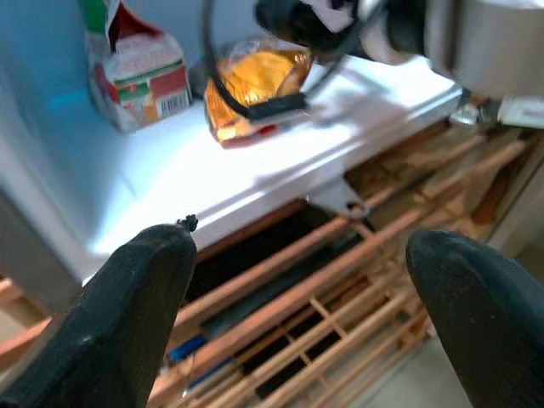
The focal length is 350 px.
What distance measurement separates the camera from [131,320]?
0.063 m

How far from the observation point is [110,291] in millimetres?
63

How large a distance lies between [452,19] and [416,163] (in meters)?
0.180

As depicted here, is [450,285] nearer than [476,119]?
Yes

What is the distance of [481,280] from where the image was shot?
6.9 centimetres

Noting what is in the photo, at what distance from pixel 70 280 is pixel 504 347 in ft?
0.633

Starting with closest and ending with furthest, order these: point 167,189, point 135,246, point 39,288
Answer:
point 135,246 → point 39,288 → point 167,189

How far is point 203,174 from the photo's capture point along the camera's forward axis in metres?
0.243

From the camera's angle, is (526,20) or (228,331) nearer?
(526,20)

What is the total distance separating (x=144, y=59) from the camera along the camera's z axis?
257mm

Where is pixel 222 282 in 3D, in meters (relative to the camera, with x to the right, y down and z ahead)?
(-0.036, 0.054, 0.238)

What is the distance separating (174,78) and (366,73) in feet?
0.626

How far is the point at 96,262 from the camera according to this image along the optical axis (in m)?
0.192

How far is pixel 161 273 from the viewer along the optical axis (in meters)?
0.077

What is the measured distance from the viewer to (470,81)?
0.492 ft

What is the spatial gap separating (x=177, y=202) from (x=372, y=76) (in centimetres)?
23.8

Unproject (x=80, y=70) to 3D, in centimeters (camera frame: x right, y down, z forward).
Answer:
(-16.9, -11.6, 30.0)

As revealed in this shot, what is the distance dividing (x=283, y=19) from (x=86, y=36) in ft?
0.496

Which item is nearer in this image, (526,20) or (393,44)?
(526,20)

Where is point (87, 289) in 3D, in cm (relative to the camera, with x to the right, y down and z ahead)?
(-3.5, 1.6, 6.5)

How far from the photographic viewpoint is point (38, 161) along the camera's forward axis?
16.4 cm

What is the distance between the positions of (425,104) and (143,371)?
313 mm

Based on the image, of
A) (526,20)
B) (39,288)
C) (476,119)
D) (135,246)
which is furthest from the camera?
(476,119)
